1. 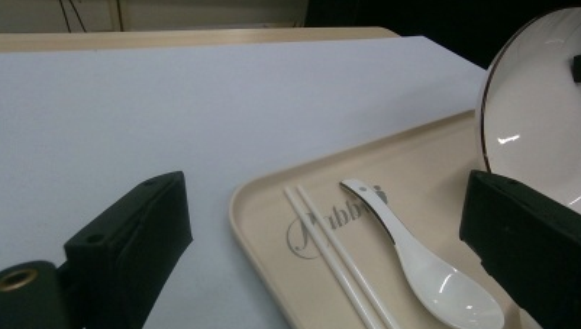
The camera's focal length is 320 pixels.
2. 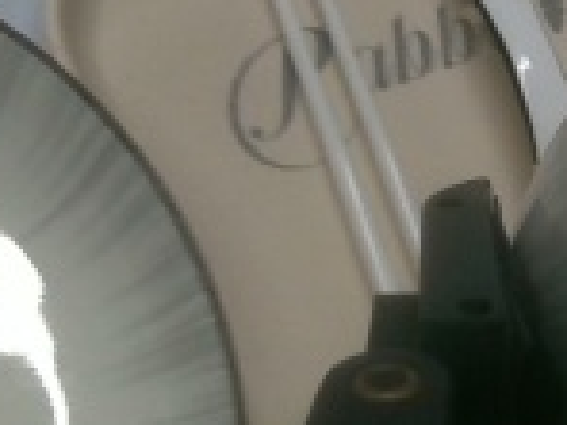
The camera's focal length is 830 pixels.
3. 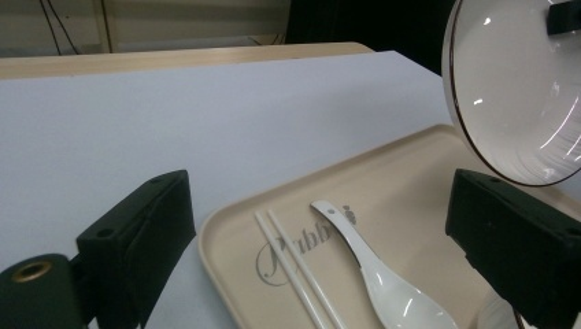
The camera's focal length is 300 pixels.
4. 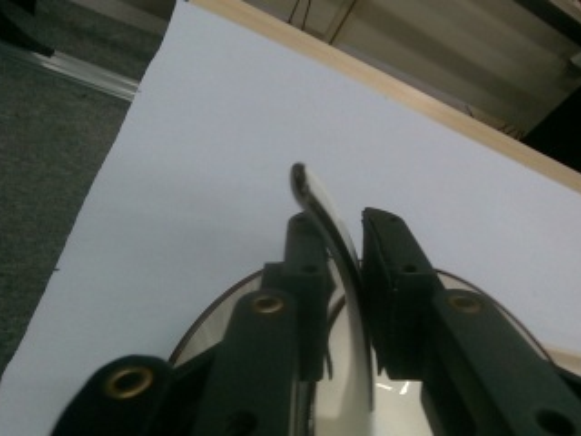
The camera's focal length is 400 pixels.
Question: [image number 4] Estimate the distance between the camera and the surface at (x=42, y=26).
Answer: around 45.9 inches

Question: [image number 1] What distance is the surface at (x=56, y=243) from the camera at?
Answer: around 6.9 inches

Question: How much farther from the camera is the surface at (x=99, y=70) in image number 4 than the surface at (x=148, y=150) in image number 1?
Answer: 36.3 inches

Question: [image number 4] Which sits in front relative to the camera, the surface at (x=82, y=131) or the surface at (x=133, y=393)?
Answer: the surface at (x=133, y=393)

